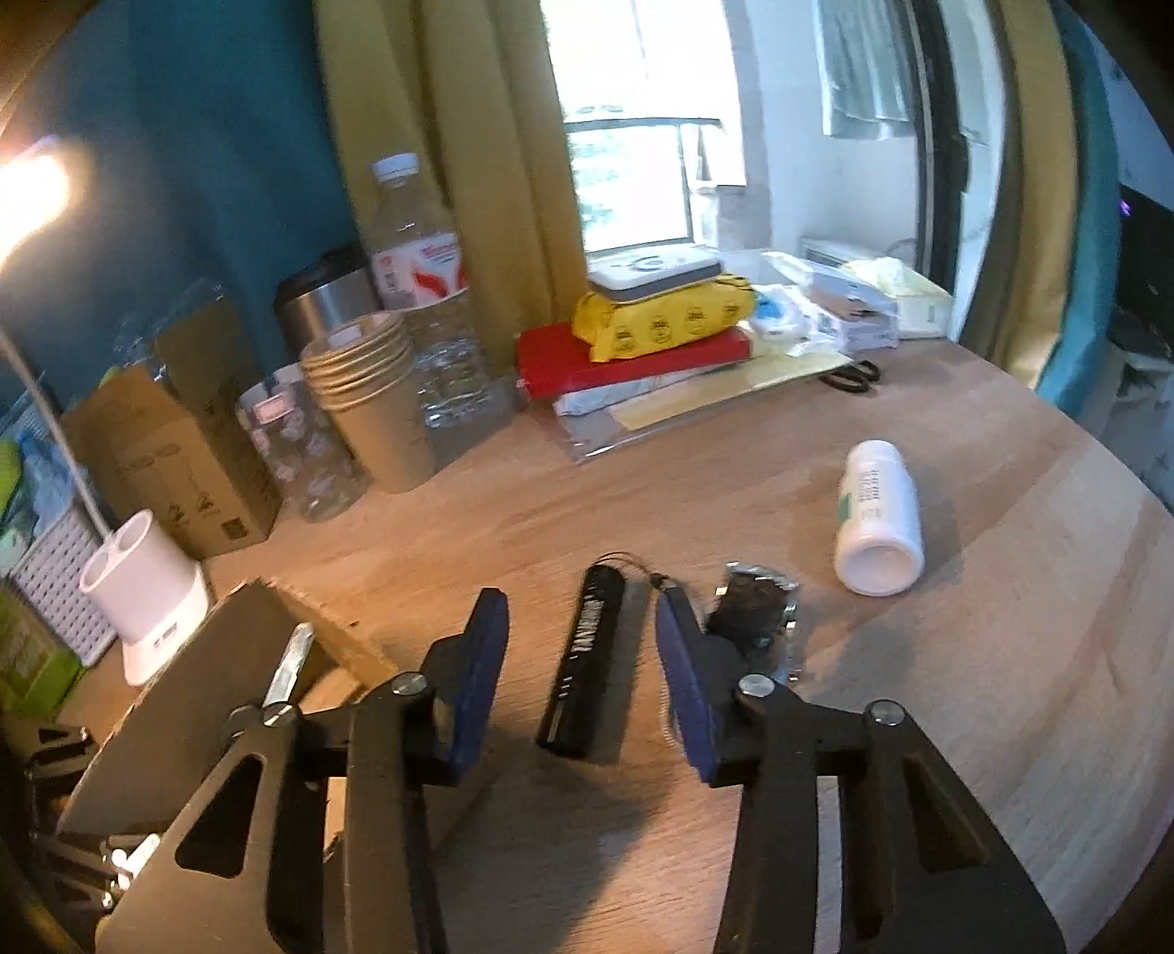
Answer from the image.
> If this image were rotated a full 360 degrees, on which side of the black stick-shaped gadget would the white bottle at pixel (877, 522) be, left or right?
right
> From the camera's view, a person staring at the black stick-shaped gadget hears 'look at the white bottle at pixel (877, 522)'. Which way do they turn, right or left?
right
